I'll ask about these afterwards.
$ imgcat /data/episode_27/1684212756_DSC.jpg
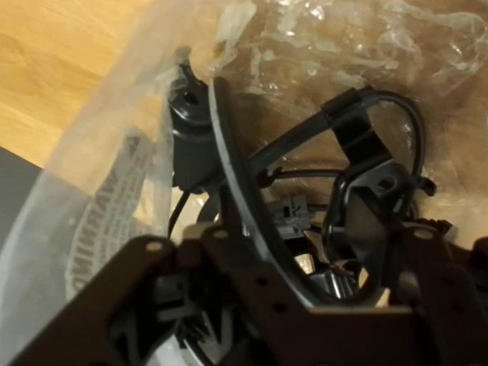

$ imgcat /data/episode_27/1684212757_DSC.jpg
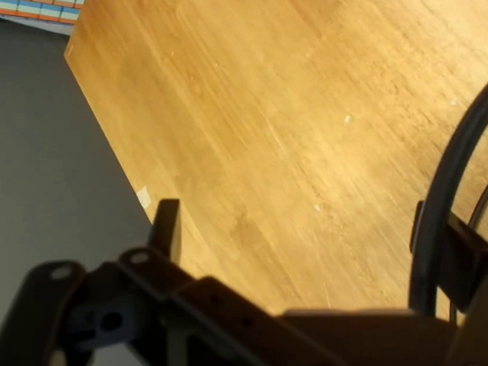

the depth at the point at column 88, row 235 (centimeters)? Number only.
69.1
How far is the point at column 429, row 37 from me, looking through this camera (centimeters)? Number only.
27.8
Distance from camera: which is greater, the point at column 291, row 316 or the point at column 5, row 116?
point at column 5, row 116
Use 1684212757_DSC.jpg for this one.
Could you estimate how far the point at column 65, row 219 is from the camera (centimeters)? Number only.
68.9
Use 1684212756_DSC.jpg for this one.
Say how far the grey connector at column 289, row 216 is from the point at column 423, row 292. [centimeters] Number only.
12.9
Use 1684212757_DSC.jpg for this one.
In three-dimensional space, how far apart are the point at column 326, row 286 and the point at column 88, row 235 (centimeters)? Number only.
46.2
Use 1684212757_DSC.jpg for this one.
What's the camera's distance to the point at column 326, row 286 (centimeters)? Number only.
35.8
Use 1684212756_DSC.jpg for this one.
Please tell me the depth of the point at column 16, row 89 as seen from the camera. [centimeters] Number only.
31.7
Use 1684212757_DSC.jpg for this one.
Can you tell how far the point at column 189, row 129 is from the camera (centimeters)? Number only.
44.6
